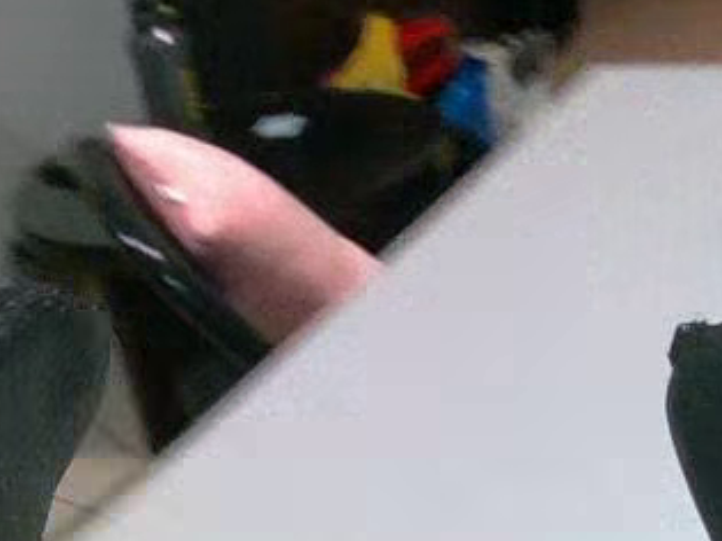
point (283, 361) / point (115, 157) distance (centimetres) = 50.3
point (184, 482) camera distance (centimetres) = 40.0
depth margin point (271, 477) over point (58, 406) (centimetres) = 30.8
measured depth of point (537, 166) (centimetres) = 67.7
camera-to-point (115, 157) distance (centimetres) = 91.5
